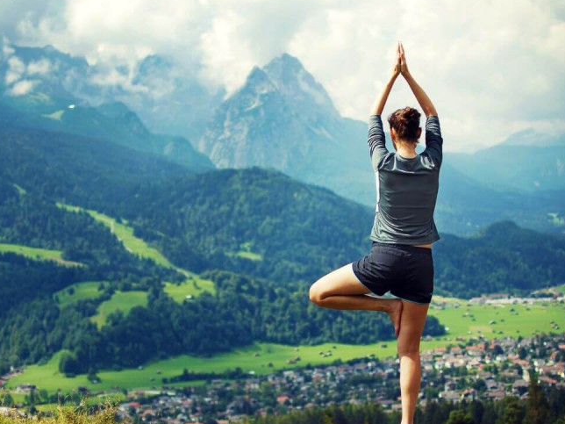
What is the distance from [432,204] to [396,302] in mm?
1125

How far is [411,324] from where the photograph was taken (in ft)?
25.3

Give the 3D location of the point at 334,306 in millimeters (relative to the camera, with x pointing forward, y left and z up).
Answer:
(8036, -586, -1066)

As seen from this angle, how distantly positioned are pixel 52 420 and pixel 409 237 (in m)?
6.46

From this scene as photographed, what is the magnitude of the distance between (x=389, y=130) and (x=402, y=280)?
63.4 inches

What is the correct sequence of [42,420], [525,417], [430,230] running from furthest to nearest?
[525,417] > [42,420] > [430,230]

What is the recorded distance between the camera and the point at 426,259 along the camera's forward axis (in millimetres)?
7455

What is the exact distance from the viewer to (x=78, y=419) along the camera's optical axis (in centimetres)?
1065

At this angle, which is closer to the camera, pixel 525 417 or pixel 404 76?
pixel 404 76

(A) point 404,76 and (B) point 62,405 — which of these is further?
(B) point 62,405

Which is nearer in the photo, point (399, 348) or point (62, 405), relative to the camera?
point (399, 348)

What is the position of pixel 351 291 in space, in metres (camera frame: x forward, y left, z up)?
(7.72, -0.74, -0.86)

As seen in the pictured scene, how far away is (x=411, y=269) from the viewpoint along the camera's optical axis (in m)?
7.38

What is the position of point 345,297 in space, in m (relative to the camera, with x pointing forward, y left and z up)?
(7.79, -0.68, -0.93)

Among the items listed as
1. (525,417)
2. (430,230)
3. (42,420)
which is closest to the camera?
(430,230)

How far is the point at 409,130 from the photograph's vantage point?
748 cm

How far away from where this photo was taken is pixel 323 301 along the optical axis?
7900mm

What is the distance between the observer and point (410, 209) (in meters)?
7.38

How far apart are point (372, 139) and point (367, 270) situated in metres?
1.42

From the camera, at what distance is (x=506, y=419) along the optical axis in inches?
1516

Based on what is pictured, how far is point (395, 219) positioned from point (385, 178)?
1.41 ft

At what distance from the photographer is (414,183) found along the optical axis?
7.36 m

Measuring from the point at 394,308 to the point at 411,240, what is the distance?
2.78 ft
